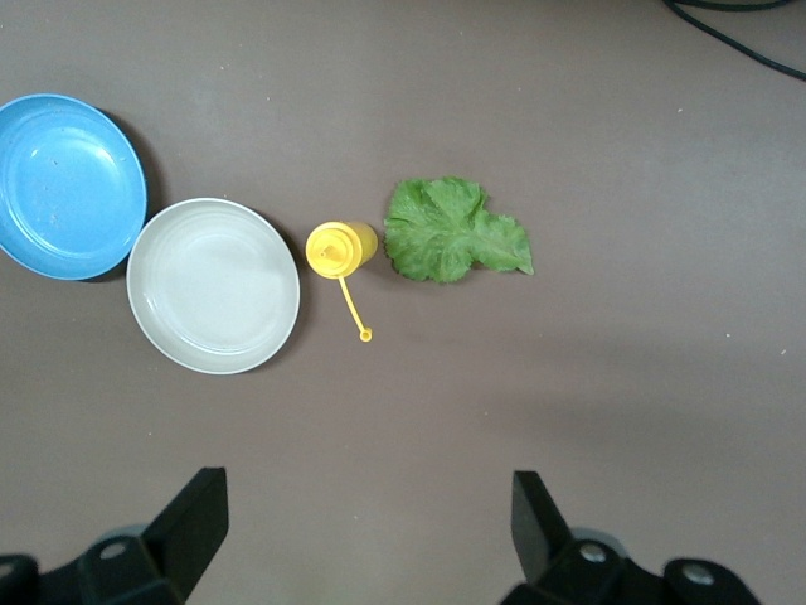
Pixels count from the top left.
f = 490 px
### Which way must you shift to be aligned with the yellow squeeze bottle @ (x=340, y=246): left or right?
left

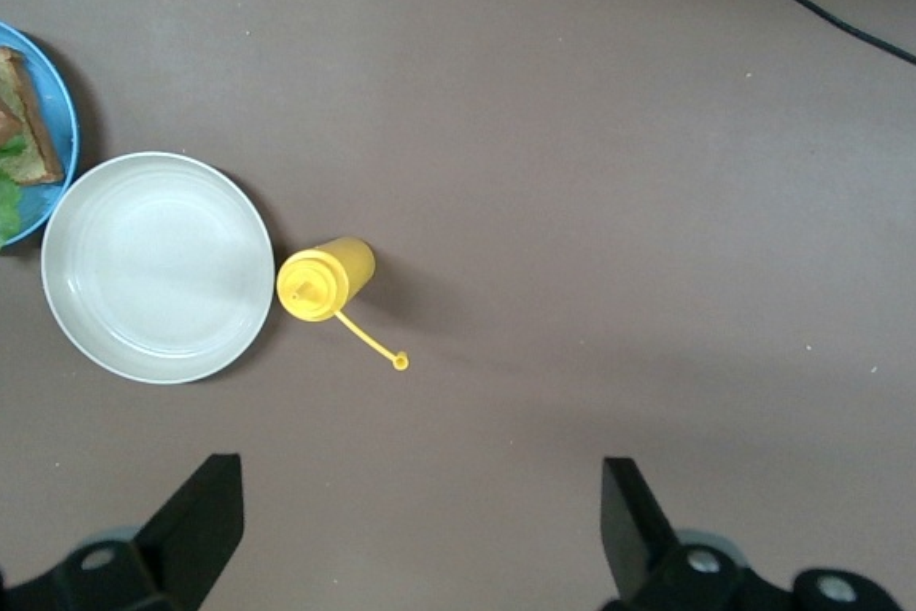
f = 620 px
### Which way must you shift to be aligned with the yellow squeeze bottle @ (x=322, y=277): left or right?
left

